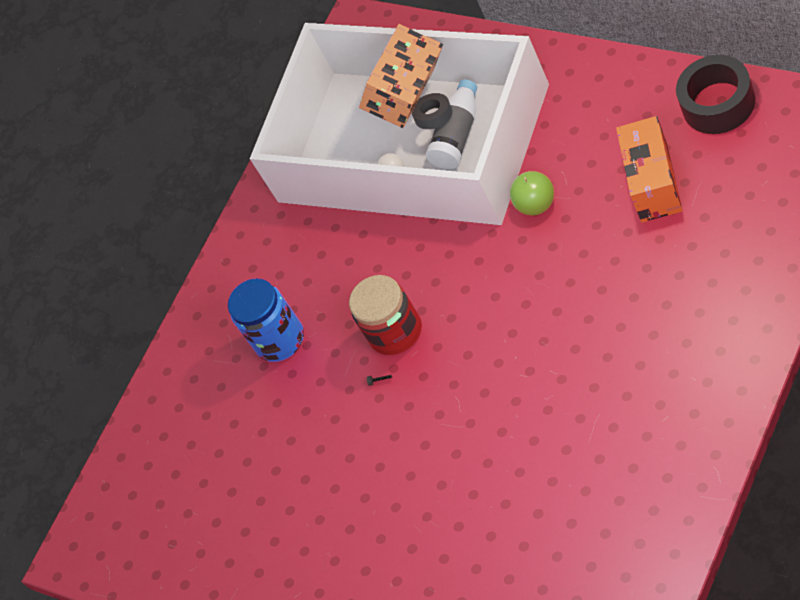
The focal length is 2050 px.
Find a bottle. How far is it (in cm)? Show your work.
Location: (454, 129)
Edges: (439, 166), (469, 81)
Span in pixels = sqrt((469 - 439)^2 + (166 - 81)^2) = 90 px
Real span: about 14.6 cm
Distance = focal length * real span / span in pixels = 2050 * 14.6 / 90 = 332.6 cm
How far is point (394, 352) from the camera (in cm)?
298.5
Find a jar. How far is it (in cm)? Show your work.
Location: (265, 319)
Edges: (239, 284), (292, 354)
Span in pixels = sqrt((292 - 239)^2 + (354 - 284)^2) = 88 px
Real span: about 13.5 cm
Distance = focal length * real span / span in pixels = 2050 * 13.5 / 88 = 314.5 cm
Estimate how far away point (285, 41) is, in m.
4.326
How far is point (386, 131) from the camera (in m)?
3.219
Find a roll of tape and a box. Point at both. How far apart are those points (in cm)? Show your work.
Roll of tape: at (707, 77), depth: about 305.3 cm
Box: at (400, 76), depth: about 307.4 cm
Offset in the image plane: about 45.7 cm
Depth offset = 307.4 - 305.3 = 2.1 cm
Total distance = sqrt(offset in the image plane^2 + depth offset^2) = sqrt(45.7^2 + 2.1^2) = 45.7 cm
